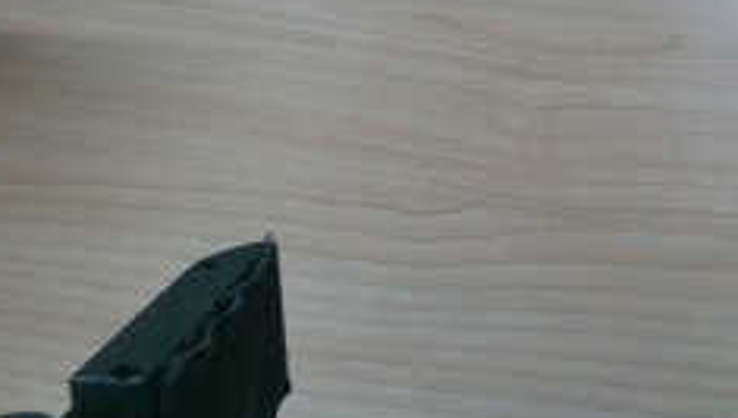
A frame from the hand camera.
Report the depth value at the surface at x=529, y=240.
19.1 cm

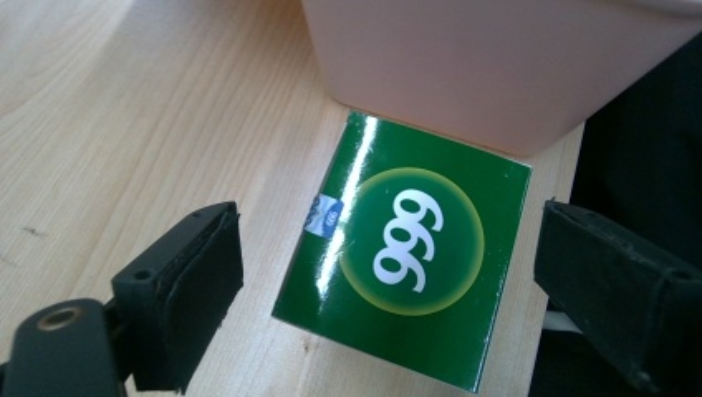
Report the depth value at the surface at x=293, y=224.
24.6 cm

